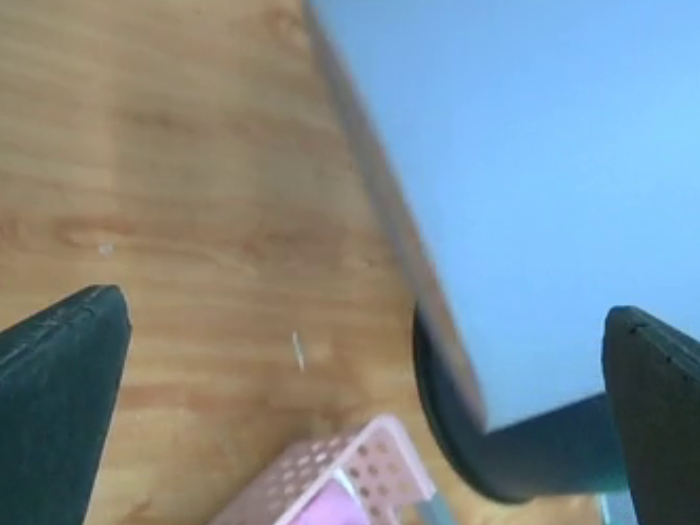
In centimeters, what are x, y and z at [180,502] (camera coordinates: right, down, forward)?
(-9.7, 13.7, 48.1)

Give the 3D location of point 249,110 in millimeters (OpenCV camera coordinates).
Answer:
(-72, -110, 590)

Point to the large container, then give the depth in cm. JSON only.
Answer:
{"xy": [690, 62], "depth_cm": 23.3}

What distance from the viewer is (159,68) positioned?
0.540m

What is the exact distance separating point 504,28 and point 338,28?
0.181 feet

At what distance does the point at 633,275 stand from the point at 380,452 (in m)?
0.287

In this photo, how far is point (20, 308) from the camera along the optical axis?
1.437 ft

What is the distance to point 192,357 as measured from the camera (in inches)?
20.07

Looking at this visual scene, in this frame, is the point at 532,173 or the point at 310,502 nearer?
the point at 532,173

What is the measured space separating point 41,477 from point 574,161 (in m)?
0.178

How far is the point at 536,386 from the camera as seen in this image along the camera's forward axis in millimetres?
276

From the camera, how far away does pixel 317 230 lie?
2.011 ft

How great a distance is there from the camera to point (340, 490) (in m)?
0.499

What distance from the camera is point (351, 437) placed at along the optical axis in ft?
1.604

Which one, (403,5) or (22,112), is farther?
(22,112)

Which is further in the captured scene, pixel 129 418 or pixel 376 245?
pixel 376 245

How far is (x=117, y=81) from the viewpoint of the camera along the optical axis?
0.514 metres

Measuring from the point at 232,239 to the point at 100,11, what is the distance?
16.8 cm
